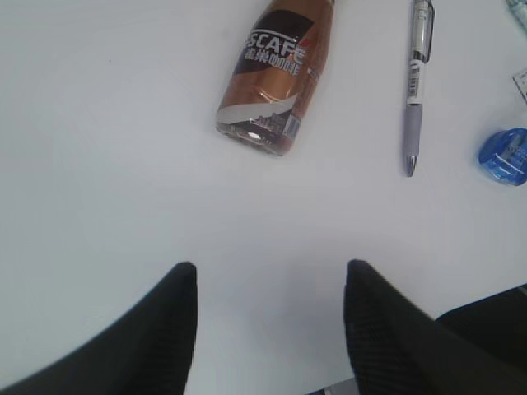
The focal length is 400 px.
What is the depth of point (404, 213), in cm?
32.0
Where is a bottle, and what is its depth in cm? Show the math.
Pixel: (264, 104)
Edge pixels: (241, 52), (316, 83)
Span in the image = √((316 − 241)² + (83 − 52)²) = 81 px
Actual span ≈ 5.4 cm
Depth = focal length × actual span / span in the image = 400 × 5.4 / 81 = 26.7 cm
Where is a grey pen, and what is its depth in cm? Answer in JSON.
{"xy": [423, 16], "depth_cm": 31.1}
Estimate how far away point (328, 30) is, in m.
0.279
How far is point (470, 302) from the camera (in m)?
0.325
